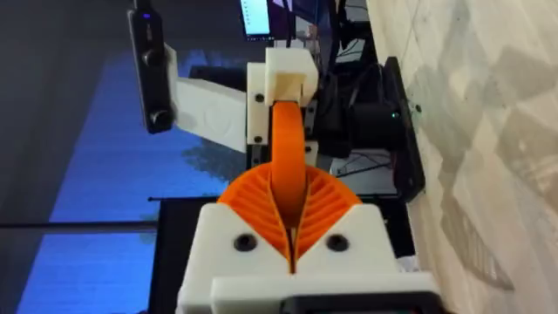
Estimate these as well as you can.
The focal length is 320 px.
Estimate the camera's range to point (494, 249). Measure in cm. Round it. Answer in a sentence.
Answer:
The estimated depth of point (494, 249) from the camera is 25 cm.
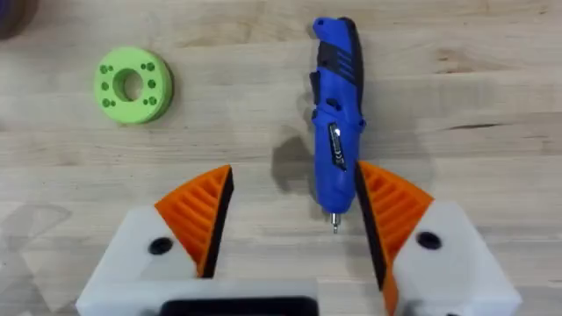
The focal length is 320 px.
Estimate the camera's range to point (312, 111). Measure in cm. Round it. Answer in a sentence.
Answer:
The estimated depth of point (312, 111) from the camera is 37 cm.
